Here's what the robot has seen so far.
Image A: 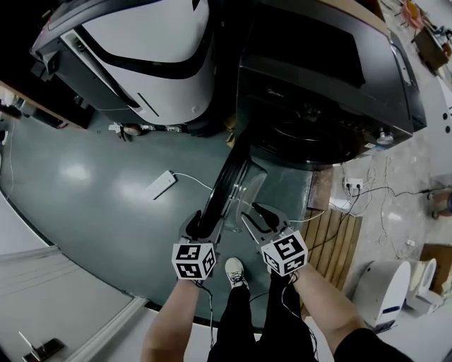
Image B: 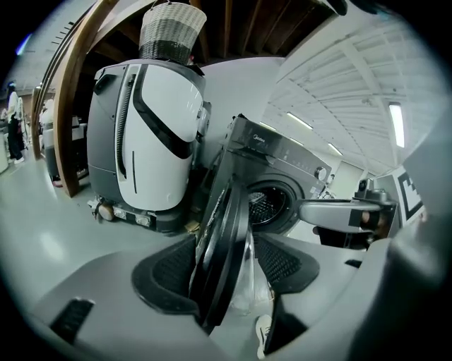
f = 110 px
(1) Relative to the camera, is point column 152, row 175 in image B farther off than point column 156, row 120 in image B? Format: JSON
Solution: {"value": true}
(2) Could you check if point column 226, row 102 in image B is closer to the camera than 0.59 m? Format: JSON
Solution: {"value": false}
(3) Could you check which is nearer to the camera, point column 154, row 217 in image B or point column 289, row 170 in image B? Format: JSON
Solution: {"value": "point column 289, row 170 in image B"}
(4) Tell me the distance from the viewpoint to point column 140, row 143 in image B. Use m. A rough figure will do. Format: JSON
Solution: {"value_m": 0.41}
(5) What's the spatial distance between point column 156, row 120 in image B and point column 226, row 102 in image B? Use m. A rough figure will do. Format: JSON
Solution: {"value_m": 1.49}
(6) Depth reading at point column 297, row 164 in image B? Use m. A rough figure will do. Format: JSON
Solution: {"value_m": 0.42}
